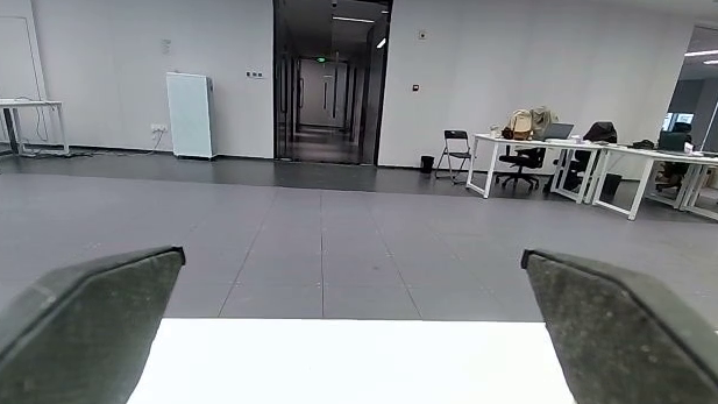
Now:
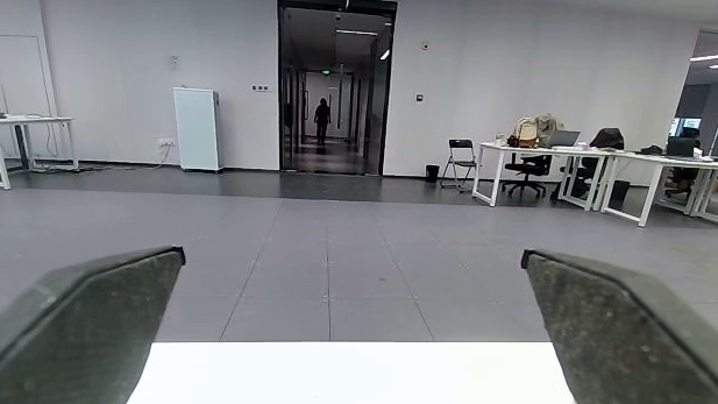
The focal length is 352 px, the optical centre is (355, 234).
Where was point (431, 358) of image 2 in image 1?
[422, 332]
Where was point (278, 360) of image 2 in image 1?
[277, 333]
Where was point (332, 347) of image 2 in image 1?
[328, 322]
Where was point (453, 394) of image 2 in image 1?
[443, 364]
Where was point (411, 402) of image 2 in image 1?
[403, 371]
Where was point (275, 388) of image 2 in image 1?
[274, 358]
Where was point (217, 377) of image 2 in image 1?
[218, 348]
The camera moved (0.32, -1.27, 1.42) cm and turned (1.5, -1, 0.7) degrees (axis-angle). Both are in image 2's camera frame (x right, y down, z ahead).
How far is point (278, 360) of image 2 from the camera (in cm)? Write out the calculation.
In image 1: (277, 333)
Lens distortion: small
With the camera's turn undone = (277, 333) rotated by (-1.5, 1, -0.7) degrees = (284, 344)
Shift in y = 344 - 360 = -16 px
Pixels from centre = 344 - 234 = 110 px
Depth = (focal length · move down - pixels from centre · move ahead) / shift = (352 · (-1.27) - 110 · 1.42) / (-16) = (-447.04 - 156.2) / (-16) = -603.24 / (-16) = 37.7 cm
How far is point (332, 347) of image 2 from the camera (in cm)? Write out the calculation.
In image 1: (328, 322)
Lens distortion: small
With the camera's turn undone = (328, 322) rotated by (-1.5, 1, -0.7) degrees = (335, 332)
Shift in y = 332 - 347 = -15 px
Pixels from centre = 332 - 234 = 98 px
Depth = (focal length · move down - pixels from centre · move ahead) / shift = (352 · (-1.27) - 98 · 1.42) / (-15) = (-447.04 - 139.16) / (-15) = -586.2 / (-15) = 39.1 cm
